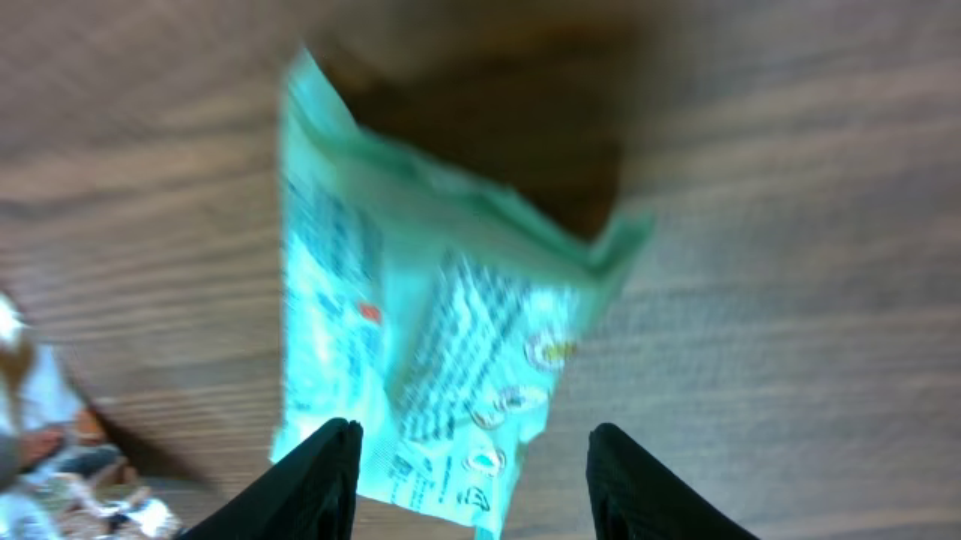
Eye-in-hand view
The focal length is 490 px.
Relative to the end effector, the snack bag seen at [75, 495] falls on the left.
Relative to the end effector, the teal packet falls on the left.
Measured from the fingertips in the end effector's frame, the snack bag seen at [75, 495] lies 5.5 inches left, 2.8 inches down and 1.8 inches forward.
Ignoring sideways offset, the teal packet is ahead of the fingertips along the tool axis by 0.9 inches.
